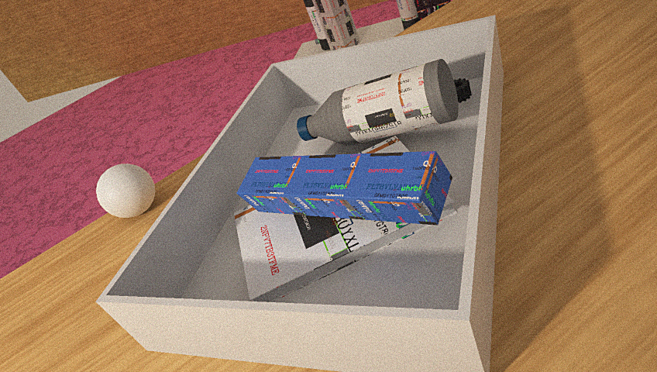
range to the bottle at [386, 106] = 494 millimetres
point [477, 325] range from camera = 281 millimetres
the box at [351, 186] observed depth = 394 millimetres
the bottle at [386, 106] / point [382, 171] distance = 132 millimetres
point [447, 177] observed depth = 382 millimetres
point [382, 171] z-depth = 384 millimetres
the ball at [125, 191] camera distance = 579 millimetres
